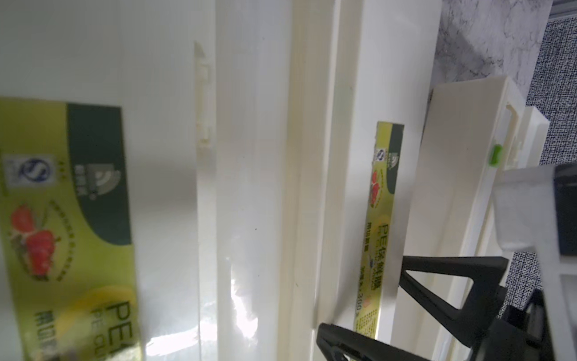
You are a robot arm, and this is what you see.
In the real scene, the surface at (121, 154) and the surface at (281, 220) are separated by 87 mm, point to point.
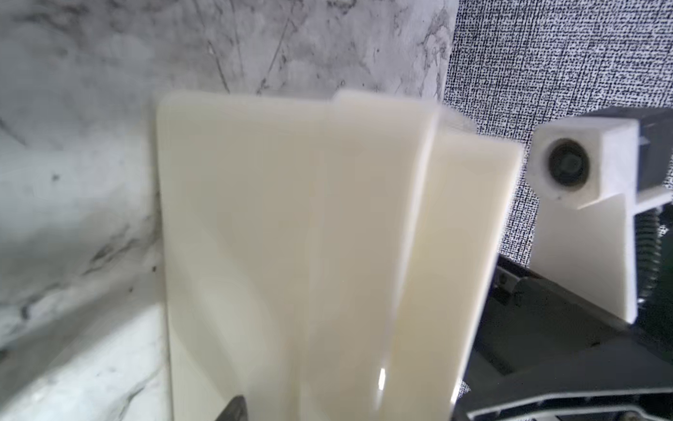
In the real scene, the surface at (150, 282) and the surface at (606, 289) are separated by 165 mm, point to point.
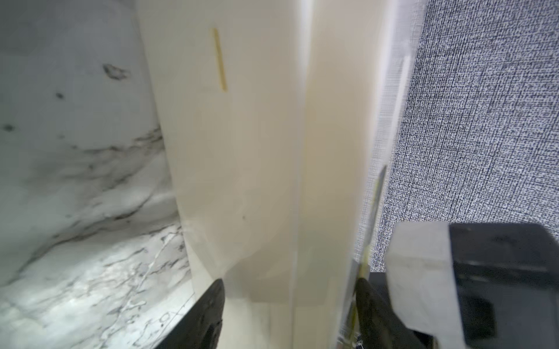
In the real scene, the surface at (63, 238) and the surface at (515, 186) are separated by 595 mm, point to point.
